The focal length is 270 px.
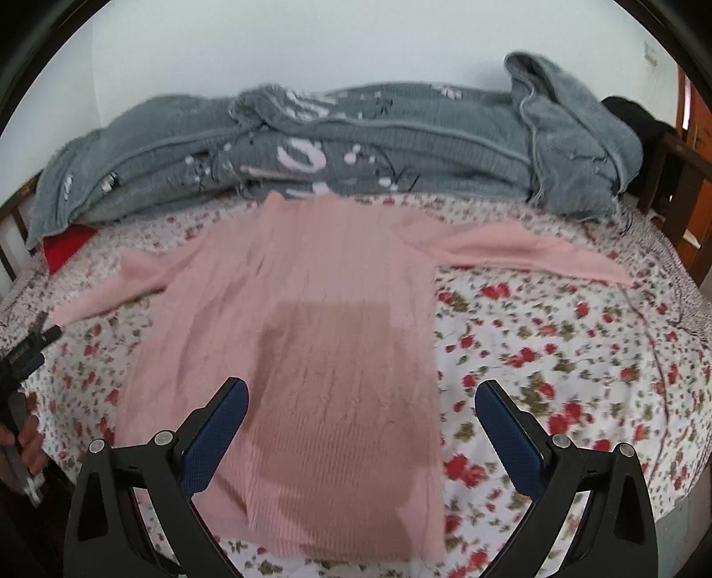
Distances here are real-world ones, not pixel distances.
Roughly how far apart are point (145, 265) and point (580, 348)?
623 mm

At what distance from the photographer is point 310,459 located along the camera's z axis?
6.89 inches

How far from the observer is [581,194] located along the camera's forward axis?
37.2cm

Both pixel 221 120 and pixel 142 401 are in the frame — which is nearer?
pixel 142 401

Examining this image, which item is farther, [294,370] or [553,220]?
[553,220]

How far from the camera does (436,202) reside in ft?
1.51

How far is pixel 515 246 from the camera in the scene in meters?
0.32

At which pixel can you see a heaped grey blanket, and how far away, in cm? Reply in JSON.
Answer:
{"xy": [356, 151], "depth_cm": 45.0}

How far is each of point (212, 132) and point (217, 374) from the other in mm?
528

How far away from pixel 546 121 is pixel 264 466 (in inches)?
26.52

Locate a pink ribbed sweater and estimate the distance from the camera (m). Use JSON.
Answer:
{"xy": [321, 289], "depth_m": 0.299}

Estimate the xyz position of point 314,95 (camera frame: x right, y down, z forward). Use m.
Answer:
(-0.116, -0.510, 0.527)

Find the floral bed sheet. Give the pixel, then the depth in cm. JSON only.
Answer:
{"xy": [556, 356], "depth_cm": 21.3}

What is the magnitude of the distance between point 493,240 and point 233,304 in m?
0.33

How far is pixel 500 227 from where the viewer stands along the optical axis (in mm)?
321

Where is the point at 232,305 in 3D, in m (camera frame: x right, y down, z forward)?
(-0.144, 0.003, 0.284)

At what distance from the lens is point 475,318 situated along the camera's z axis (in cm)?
25.5

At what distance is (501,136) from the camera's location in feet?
1.32

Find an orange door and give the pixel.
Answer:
(699, 111)

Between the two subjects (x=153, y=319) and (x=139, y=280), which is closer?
(x=153, y=319)

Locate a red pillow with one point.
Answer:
[67,245]

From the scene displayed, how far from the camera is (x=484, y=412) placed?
0.326 feet
